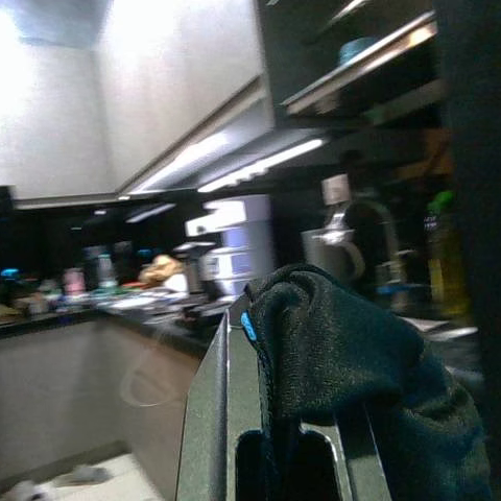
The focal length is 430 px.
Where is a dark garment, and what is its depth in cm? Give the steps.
Position in the image: (333, 352)
Edges: (252, 323), (487, 467)
Size in the image = √((487 − 252)² + (467 − 323)²) = 276 px
Real size ≈ 4.8 cm
Depth = focal length × real size / size in the image = 430 × 4.8 / 276 = 7.5 cm
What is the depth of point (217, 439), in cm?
6.7
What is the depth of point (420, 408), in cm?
7.4
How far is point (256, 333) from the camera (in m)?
0.08
